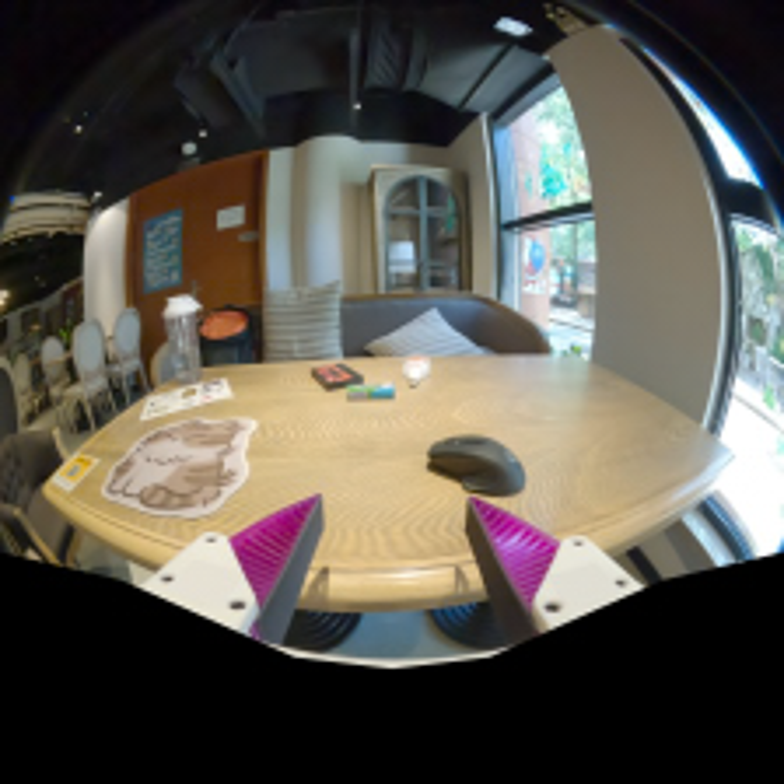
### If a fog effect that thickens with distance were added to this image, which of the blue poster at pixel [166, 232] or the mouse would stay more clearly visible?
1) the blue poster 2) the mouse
2

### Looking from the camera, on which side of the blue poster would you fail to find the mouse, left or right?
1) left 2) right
1

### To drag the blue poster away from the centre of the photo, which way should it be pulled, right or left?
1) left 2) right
1

